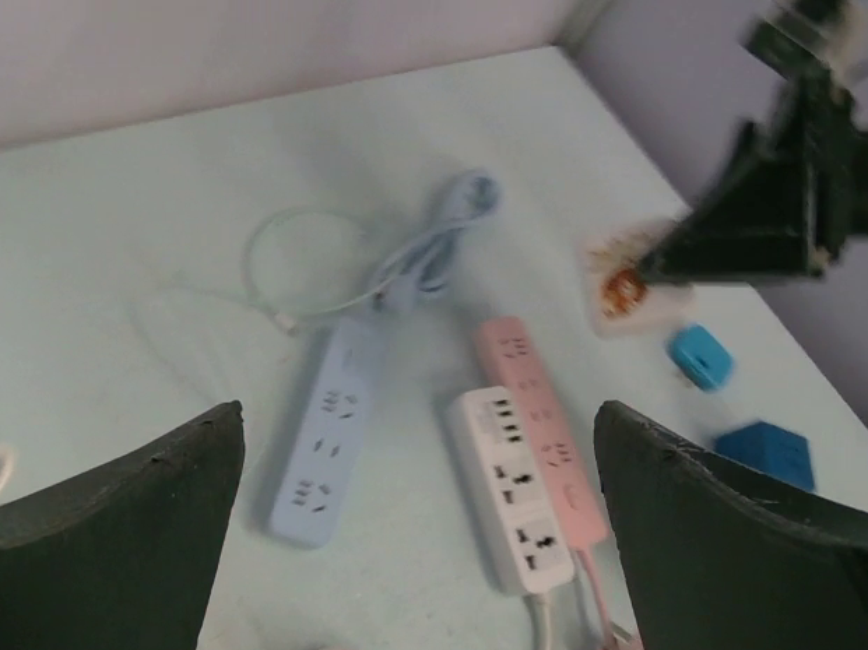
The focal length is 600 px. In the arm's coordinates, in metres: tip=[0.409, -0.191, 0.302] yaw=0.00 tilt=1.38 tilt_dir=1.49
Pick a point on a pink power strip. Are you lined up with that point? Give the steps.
Pink power strip: at (516, 371)
Spot straight below the gripper: (255, 568)
Gap right in the image ≈ 0.196 m
Gap up in the image ≈ 0.166 m
Image right, in the arm's axes = (cos(yaw), sin(yaw)) = (cos(0.00), sin(0.00)) = (1.000, 0.000)
Image up, in the arm's axes = (-sin(yaw), cos(yaw)) = (0.000, 1.000)
Move = gap right × image right + gap up × image up = 0.196 × (1.000, 0.000) + 0.166 × (0.000, 1.000) = (0.196, 0.166) m
Goal = tip + move = (0.409, -0.191) + (0.196, 0.166) = (0.605, -0.025) m
Length of the move = √(0.196² + 0.166²) = 0.257 m
Lined up (within 0.02 m)? 0.257 ≥ 0.02, so no
